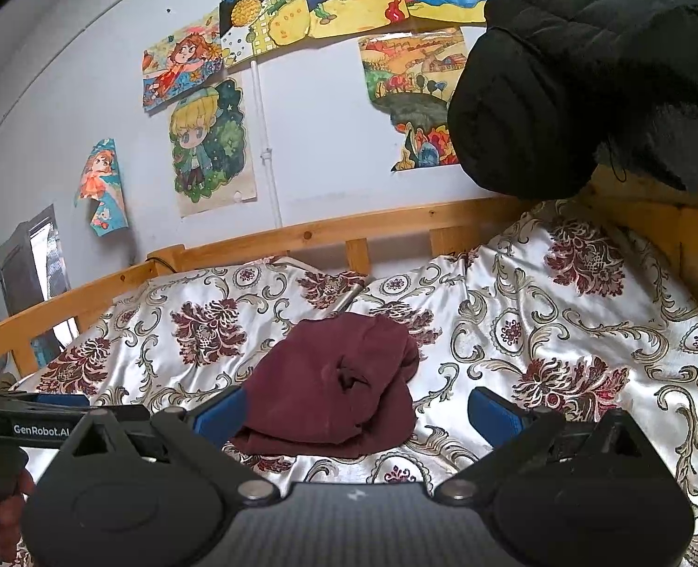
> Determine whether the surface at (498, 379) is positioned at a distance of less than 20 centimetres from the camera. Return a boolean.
false
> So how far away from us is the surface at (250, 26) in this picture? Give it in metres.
0.711 metres
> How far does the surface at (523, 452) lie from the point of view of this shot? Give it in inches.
2.5 inches
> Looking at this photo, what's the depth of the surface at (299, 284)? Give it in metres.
0.749 metres
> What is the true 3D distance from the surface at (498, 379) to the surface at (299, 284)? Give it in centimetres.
48.3 centimetres
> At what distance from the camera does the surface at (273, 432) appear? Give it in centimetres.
33.9 centimetres
